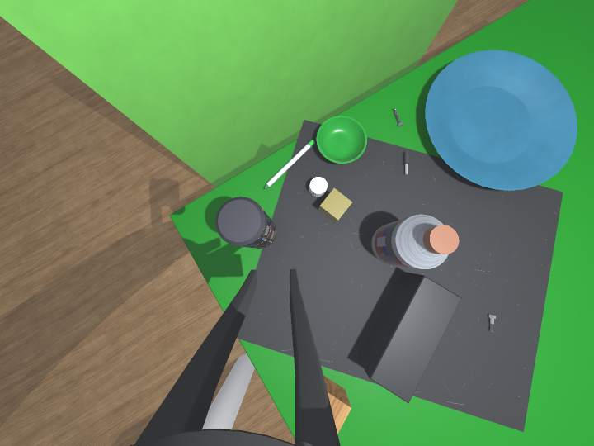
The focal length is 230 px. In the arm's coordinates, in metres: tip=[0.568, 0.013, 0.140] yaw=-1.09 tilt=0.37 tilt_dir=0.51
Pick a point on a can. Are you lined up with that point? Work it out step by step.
Can: pixel (245, 224)
Where the gripper would land: (287, 263)
Gap right in the picture: about -0.036 m
Gap up in the picture: about 0.047 m
Picture right, in the arm's axes = (cos(yaw), sin(yaw)) = (cos(-1.09), sin(-1.09)) = (0.462, -0.887)
Picture up, in the arm's axes = (-sin(yaw), cos(yaw)) = (0.887, 0.462)
Move = gap right * picture right + gap up * picture up = -0.036 * (0.462, -0.887) + 0.047 * (0.887, 0.462) = (0.025, 0.054) m
New position = tip + move = (0.568, 0.013) + (0.025, 0.054) = (0.593, 0.067) m
Distance to move = sqrt(0.025^2 + 0.054^2) = 0.060 m
Lined up (within 0.02 m)? 0.060 >= 0.02, so no
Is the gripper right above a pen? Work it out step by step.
Pen: pixel (289, 163)
Where the gripper would land: (287, 263)
Gap right in the picture: about 0.006 m
Gap up in the picture: about 0.161 m
Picture right, in the arm's axes = (cos(yaw), sin(yaw)) = (cos(-1.09), sin(-1.09)) = (0.462, -0.887)
Picture up, in the arm's axes = (-sin(yaw), cos(yaw)) = (0.887, 0.462)
Move = gap right * picture right + gap up * picture up = 0.006 * (0.462, -0.887) + 0.161 * (0.887, 0.462) = (0.146, 0.069) m
New position = tip + move = (0.568, 0.013) + (0.146, 0.069) = (0.714, 0.082) m
Distance to move = sqrt(0.146^2 + 0.069^2) = 0.161 m
Lined up (within 0.02 m)? 0.161 >= 0.02, so no
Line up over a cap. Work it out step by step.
Cap: pixel (318, 187)
Where the gripper would land: (287, 263)
Gap right in the picture: about 0.050 m
Gap up in the picture: about 0.118 m
Picture right, in the arm's axes = (cos(yaw), sin(yaw)) = (cos(-1.09), sin(-1.09)) = (0.462, -0.887)
Picture up, in the arm's axes = (-sin(yaw), cos(yaw)) = (0.887, 0.462)
Move = gap right * picture right + gap up * picture up = 0.050 * (0.462, -0.887) + 0.118 * (0.887, 0.462) = (0.128, 0.010) m
New position = tip + move = (0.568, 0.013) + (0.128, 0.010) = (0.696, 0.023) m
Distance to move = sqrt(0.128^2 + 0.010^2) = 0.128 m
Already lined up (within 0.02 m)? 0.128 >= 0.02, so no
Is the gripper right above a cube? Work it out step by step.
Cube: pixel (335, 206)
Where the gripper would land: (287, 263)
Gap right in the picture: about 0.073 m
Gap up in the picture: about 0.085 m
Picture right, in the arm's axes = (cos(yaw), sin(yaw)) = (cos(-1.09), sin(-1.09)) = (0.462, -0.887)
Picture up, in the arm's axes = (-sin(yaw), cos(yaw)) = (0.887, 0.462)
Move = gap right * picture right + gap up * picture up = 0.073 * (0.462, -0.887) + 0.085 * (0.887, 0.462) = (0.109, -0.025) m
New position = tip + move = (0.568, 0.013) + (0.109, -0.025) = (0.677, -0.012) m
Distance to move = sqrt(0.109^2 + (-0.025)^2) = 0.112 m
Lined up (within 0.02 m)? 0.112 >= 0.02, so no
